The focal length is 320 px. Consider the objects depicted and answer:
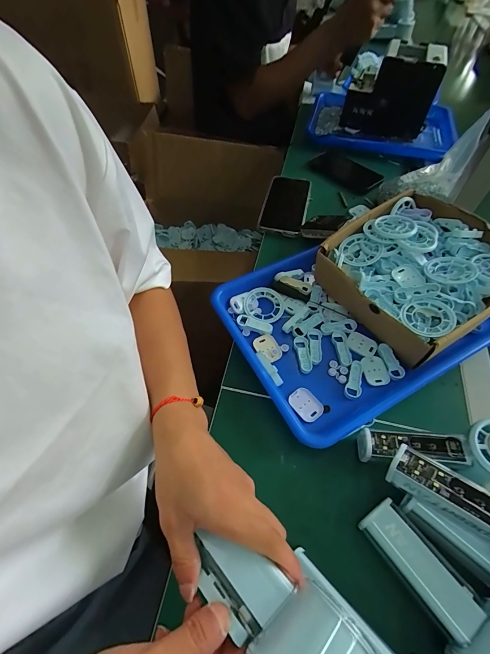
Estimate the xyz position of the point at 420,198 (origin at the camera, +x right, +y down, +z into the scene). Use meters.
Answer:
(0.246, -0.180, 0.447)

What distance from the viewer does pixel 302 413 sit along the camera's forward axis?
37.5 centimetres

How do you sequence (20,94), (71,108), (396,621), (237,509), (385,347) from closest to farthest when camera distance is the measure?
(20,94), (71,108), (237,509), (396,621), (385,347)

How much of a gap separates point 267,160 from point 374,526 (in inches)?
30.01

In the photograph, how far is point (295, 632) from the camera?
0.186 meters

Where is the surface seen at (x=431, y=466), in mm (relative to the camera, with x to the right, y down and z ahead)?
(163, 122, 280)

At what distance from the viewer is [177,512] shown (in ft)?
0.771

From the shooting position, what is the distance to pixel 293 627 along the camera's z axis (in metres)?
0.189

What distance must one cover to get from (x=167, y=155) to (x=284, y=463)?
2.767ft

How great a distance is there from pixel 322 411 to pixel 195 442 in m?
0.175

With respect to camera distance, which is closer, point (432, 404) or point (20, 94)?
point (20, 94)

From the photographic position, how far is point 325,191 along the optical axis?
0.648 metres

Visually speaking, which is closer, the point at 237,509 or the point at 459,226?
the point at 237,509

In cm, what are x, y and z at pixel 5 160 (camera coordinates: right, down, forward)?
(-11.6, -8.1, 15.4)

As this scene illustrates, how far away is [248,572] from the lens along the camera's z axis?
222 mm

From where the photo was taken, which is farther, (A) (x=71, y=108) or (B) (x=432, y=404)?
(B) (x=432, y=404)

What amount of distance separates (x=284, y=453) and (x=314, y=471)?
0.037 metres

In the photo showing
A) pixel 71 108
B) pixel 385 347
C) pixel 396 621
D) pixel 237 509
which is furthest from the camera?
pixel 385 347

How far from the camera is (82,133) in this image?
193 mm

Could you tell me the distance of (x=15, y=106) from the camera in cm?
15.2

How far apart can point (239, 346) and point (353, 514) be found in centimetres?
21.7

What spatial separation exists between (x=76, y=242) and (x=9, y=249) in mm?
39

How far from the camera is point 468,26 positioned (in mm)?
1231
